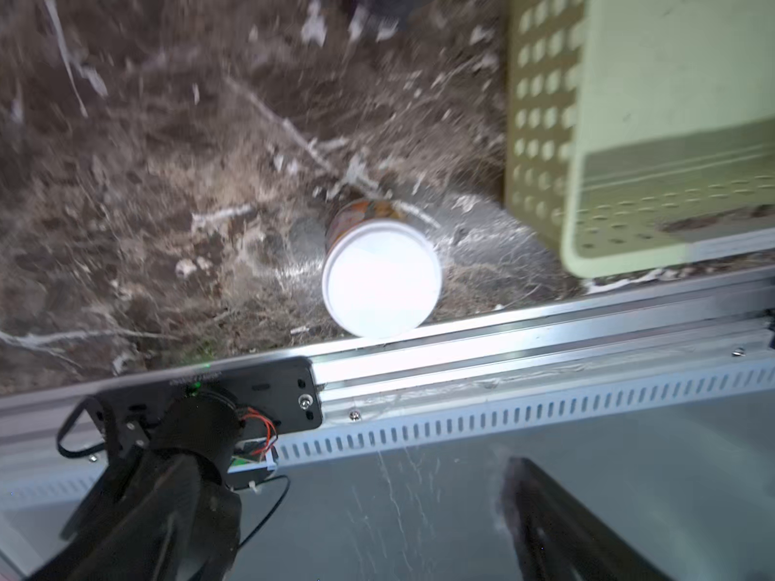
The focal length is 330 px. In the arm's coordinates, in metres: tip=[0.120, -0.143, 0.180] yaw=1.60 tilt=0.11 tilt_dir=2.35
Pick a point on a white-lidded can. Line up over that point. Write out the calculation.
White-lidded can: at (383, 275)
Spot straight below the gripper: (337, 314)
Offset right in the picture ≈ 0.025 m
Offset up in the picture ≈ 0.021 m
Picture right, in the arm's axes = (cos(yaw), sin(yaw)) = (cos(1.60), sin(1.60)) = (-0.029, 1.000)
Picture up, in the arm's axes = (-sin(yaw), cos(yaw)) = (-1.000, -0.029)
Move = offset right × picture right + offset up × picture up = 0.025 × (-0.029, 1.000) + 0.021 × (-1.000, -0.029) = (-0.022, 0.024) m
New position = tip + move = (0.120, -0.143) + (-0.022, 0.024) = (0.098, -0.119) m
Distance to move = √((-0.022)² + 0.024²) = 0.033 m
Lined up to begin with (within 0.02 m)? 0.033 ≥ 0.02, so no
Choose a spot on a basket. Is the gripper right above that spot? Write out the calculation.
Basket: at (667, 98)
Spot straight below the gripper: (337, 314)
Offset right in the picture ≈ 0.222 m
Offset up in the picture ≈ 0.110 m
Picture right, in the arm's axes = (cos(yaw), sin(yaw)) = (cos(1.60), sin(1.60)) = (-0.029, 1.000)
Picture up, in the arm's axes = (-sin(yaw), cos(yaw)) = (-1.000, -0.029)
Move = offset right × picture right + offset up × picture up = 0.222 × (-0.029, 1.000) + 0.110 × (-1.000, -0.029) = (-0.116, 0.219) m
New position = tip + move = (0.120, -0.143) + (-0.116, 0.219) = (0.004, 0.076) m
Distance to move = √((-0.116)² + 0.219²) = 0.248 m
Lined up (within 0.02 m)? 0.248 ≥ 0.02, so no
